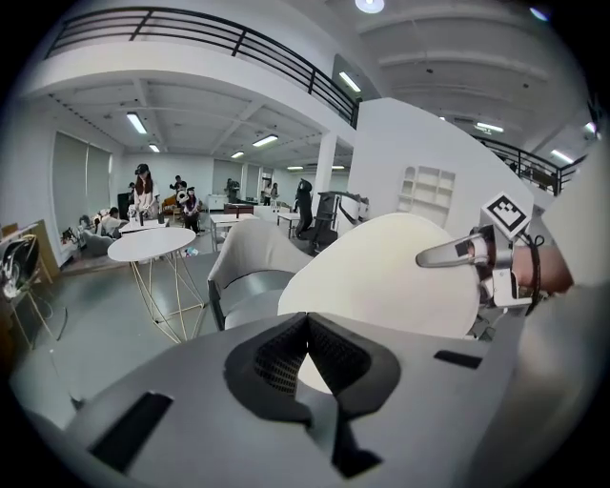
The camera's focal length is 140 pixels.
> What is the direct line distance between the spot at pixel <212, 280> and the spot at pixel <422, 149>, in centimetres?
361 cm.
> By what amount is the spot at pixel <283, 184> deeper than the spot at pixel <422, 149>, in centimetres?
316 cm.
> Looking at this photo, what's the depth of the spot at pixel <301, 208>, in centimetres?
181 cm.
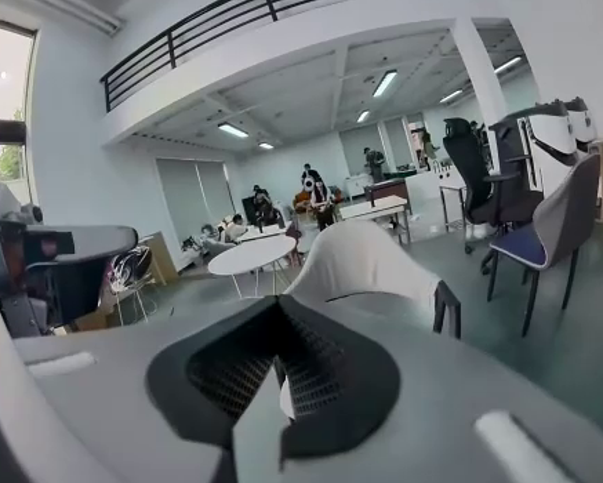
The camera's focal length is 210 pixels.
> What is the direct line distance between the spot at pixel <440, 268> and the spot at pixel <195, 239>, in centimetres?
469 cm.
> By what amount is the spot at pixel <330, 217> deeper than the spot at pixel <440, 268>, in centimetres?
243 cm.
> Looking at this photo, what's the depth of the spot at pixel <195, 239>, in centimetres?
458 cm.
